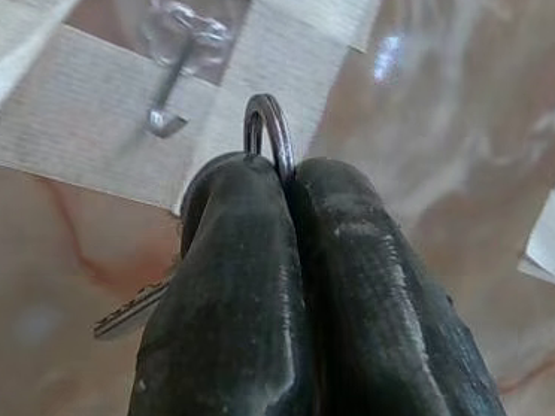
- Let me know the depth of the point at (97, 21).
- The point at (97, 21) sits about 12.2 centimeters away.
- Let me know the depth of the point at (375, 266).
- The point at (375, 266) sits about 6.7 centimeters away.
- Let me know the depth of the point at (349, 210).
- The point at (349, 210) sits about 7.4 centimeters away.
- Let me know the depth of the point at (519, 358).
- The point at (519, 358) sits about 24.7 centimeters away.
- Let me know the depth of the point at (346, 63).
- The point at (346, 63) sits about 16.0 centimeters away.
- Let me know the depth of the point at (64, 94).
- The point at (64, 94) sits about 12.4 centimeters away.
